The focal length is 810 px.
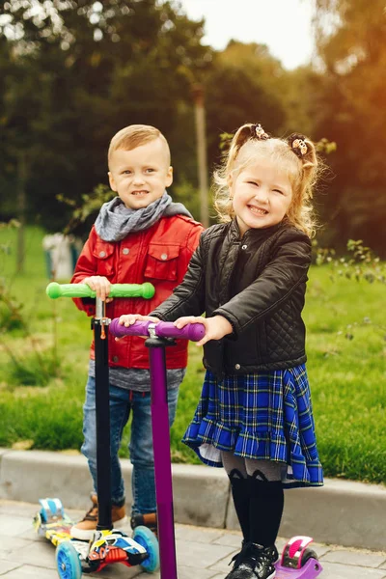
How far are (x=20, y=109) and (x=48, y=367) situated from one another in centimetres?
1994

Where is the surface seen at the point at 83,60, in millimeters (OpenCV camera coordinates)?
(-3425, -7168, 25203)

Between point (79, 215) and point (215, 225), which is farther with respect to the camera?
point (79, 215)

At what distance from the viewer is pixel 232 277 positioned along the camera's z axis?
2.85 metres

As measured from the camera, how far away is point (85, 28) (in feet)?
82.4

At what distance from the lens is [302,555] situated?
2.99 metres

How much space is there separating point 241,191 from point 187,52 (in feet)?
82.7

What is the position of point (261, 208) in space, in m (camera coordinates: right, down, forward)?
(0.24, -0.28, 2.84)

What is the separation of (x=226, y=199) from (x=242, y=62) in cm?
3220

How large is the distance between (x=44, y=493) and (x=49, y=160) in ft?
67.8

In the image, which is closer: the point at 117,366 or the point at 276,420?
the point at 276,420

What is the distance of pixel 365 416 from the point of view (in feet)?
13.4

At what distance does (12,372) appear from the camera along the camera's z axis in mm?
5969

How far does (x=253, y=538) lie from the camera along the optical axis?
2.95 m

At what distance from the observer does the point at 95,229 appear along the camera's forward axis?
342cm

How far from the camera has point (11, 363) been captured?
6.19m

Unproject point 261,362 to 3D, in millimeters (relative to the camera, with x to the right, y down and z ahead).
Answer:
(236, 253, 2799)

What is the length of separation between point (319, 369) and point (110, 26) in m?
22.4

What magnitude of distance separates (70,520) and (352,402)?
5.33ft

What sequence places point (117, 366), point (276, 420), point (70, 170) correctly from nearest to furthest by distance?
point (276, 420)
point (117, 366)
point (70, 170)

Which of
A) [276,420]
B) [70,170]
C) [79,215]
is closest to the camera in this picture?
[276,420]

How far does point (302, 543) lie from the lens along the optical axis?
3.03 meters

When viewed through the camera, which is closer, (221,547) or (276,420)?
(276,420)
